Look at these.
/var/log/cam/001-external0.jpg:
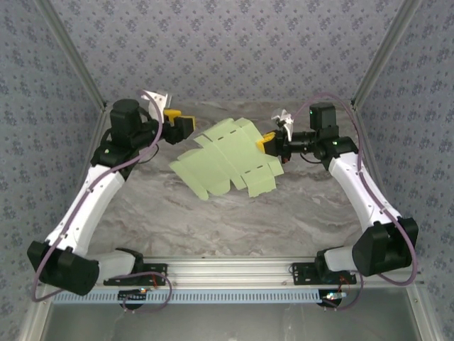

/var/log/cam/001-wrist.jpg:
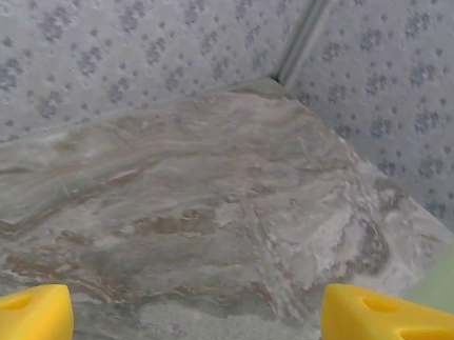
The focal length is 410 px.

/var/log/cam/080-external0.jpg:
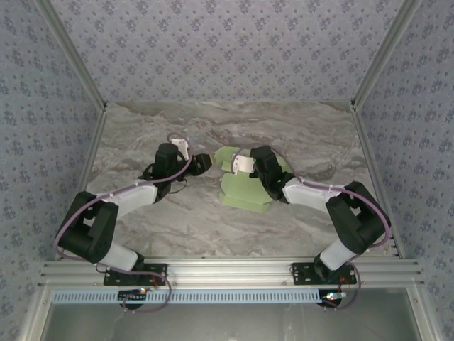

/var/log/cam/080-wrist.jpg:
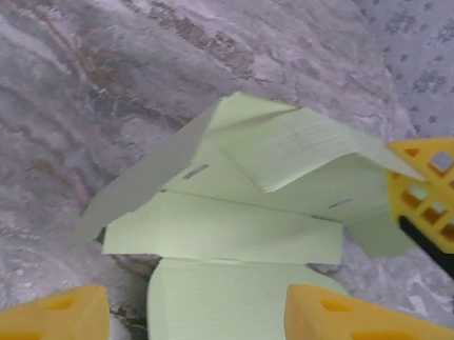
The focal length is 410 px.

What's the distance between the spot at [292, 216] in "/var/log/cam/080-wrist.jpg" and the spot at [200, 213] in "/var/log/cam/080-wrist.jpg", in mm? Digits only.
100
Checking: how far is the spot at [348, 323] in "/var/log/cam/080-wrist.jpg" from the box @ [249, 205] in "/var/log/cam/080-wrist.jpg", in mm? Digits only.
237
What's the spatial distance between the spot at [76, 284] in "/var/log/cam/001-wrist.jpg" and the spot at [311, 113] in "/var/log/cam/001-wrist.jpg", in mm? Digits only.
588
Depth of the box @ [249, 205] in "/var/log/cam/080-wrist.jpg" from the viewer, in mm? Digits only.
311
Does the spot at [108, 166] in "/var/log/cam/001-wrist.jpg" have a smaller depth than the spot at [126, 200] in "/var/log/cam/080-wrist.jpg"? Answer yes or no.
No.
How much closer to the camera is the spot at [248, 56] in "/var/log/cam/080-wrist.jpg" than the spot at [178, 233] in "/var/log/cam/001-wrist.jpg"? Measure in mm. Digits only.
150
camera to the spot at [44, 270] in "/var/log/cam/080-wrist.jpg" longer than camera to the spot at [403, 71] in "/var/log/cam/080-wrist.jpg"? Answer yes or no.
No.
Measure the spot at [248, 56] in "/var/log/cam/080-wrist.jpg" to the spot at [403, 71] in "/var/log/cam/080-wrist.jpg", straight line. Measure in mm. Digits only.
446
